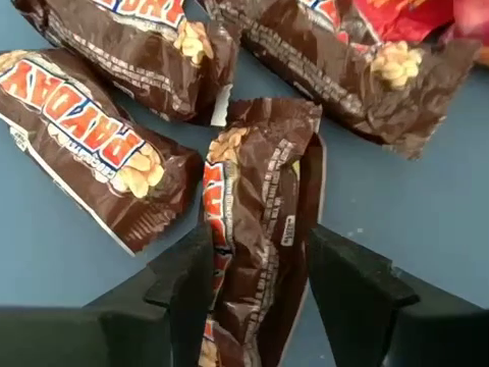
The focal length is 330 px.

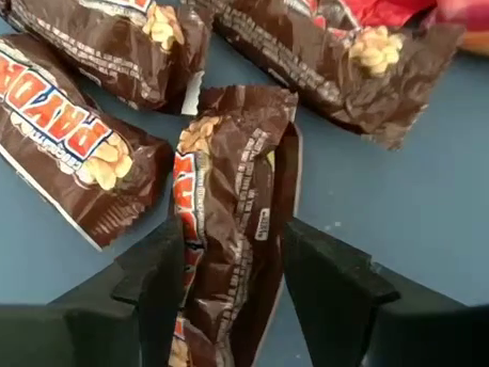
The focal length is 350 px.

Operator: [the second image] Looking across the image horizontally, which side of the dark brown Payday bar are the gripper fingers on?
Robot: Right.
